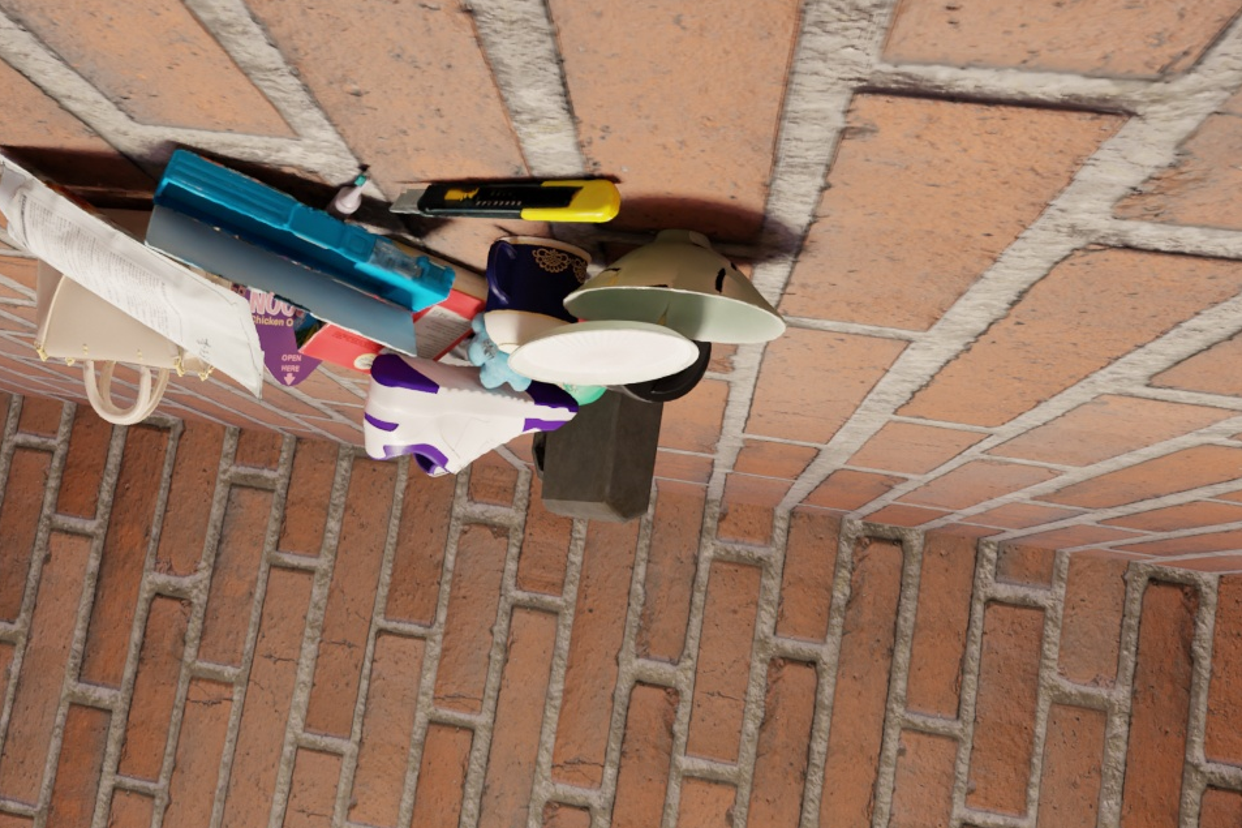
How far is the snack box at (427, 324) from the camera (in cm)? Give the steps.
Endpoints: (299, 350), (485, 280)
Physical size ≈ 19.1 cm
Size in pixels = √((485 − 299)² + (350 − 280)²) = 199 px
Focal length ≈ 1200 px
Distance = focal length × physical size ÷ size in pixels = 1200 × 19.1 ÷ 199 = 115.2 cm
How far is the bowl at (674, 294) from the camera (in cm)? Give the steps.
Endpoints: (571, 294), (784, 331)
Physical size ≈ 16.8 cm
Size in pixels = √((784 − 571)² + (331 − 294)²) = 216 px
Distance = focal length × physical size ÷ size in pixels = 1200 × 16.8 ÷ 216 = 93.3 cm
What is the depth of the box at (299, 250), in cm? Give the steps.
Endpoints: (158, 183), (438, 303)
Physical size ≈ 25.0 cm
Size in pixels = √((438 − 158)² + (303 − 183)²) = 305 px
Distance = focal length × physical size ÷ size in pixels = 1200 × 25.0 ÷ 305 = 98.4 cm
